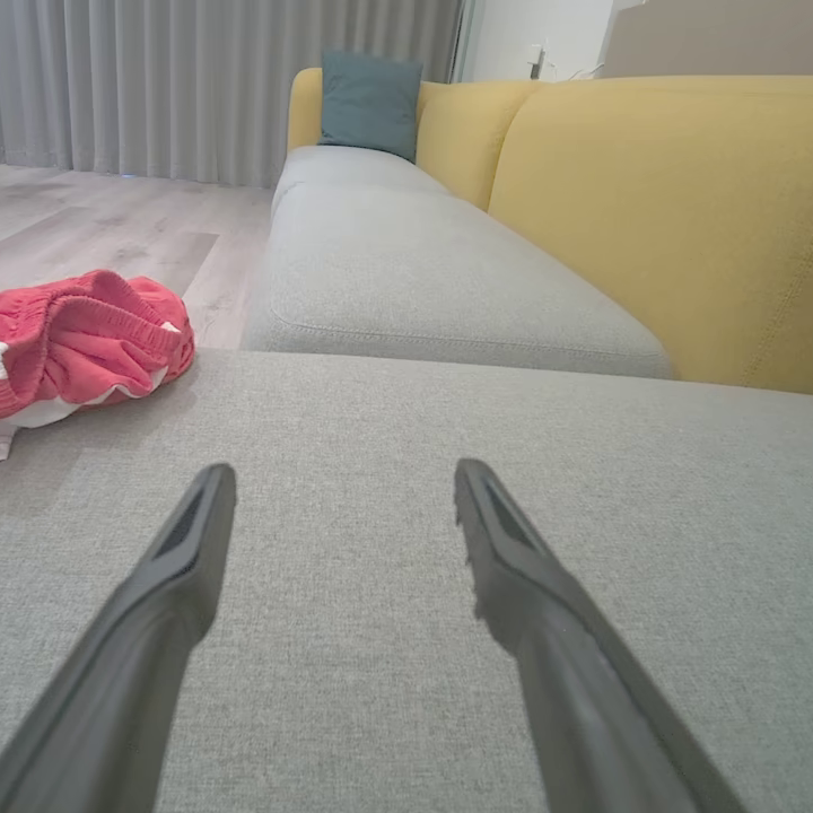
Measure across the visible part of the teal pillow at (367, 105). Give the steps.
Physical span ≈ 42.8 cm
Endpoints: (323, 102), (416, 109)
Span in the image = sqrt((416 - 323)^2 + (109 - 102)^2) = 93 px
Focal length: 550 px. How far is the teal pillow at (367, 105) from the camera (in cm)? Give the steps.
Distance = focal length * physical span / span in the image = 550 * 42.8 / 93 = 253.1 cm
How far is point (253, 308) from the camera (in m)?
0.741
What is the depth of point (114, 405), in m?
0.369
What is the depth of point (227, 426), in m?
0.355
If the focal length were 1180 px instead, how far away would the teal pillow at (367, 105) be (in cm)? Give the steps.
Distance = focal length * physical span / span in the image = 1180 * 42.8 / 93 = 543.1 cm
